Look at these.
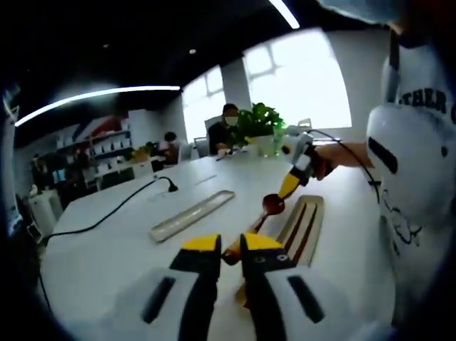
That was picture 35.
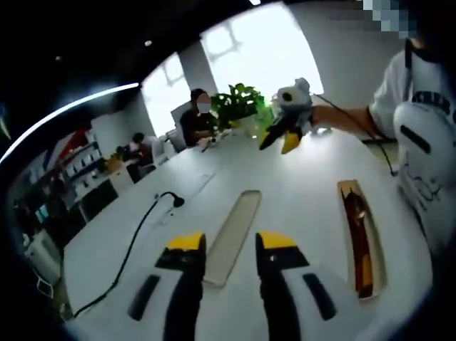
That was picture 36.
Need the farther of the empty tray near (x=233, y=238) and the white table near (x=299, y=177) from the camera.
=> white table
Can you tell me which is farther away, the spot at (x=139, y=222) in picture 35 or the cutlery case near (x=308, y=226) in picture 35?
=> spot at (x=139, y=222) in picture 35
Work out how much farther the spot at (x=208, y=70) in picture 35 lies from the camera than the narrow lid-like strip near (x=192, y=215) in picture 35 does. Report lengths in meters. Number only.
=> 2.864
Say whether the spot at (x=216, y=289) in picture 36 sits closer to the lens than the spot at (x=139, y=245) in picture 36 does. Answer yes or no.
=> yes
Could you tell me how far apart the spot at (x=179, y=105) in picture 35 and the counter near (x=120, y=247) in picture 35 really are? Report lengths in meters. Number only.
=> 4.884
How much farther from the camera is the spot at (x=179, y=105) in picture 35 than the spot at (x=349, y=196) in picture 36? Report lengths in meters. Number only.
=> 4.118
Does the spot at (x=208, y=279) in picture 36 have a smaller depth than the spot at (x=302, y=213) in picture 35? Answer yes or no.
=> yes
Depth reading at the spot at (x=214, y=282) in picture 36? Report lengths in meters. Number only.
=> 0.179
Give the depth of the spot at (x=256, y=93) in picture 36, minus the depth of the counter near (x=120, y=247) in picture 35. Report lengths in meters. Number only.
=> 0.621
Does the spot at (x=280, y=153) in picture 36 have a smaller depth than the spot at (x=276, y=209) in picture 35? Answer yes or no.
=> no
